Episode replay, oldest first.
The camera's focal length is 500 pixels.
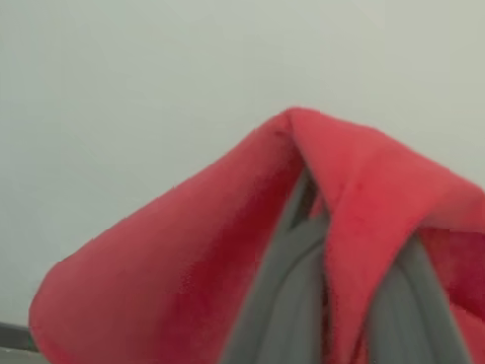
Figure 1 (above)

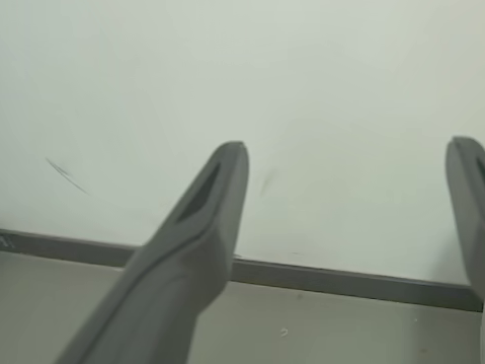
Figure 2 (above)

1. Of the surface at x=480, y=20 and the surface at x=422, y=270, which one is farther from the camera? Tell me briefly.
The surface at x=422, y=270 is more distant.
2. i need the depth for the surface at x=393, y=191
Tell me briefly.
The surface at x=393, y=191 sits about 49.2cm away.
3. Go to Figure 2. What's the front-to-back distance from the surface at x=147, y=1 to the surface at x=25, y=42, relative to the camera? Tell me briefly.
The surface at x=25, y=42 sits 7.6cm further back.
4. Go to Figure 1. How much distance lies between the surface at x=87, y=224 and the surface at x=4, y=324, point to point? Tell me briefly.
I'd say 25.4cm.
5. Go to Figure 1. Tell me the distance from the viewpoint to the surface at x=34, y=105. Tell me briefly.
About 61.2cm.
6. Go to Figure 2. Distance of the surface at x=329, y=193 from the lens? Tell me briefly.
Its depth is about 52.4cm.
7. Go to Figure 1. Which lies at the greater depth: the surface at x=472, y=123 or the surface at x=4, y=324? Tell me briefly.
The surface at x=4, y=324 is further.
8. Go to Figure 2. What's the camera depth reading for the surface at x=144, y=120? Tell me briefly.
Somewhere near 53.2cm.
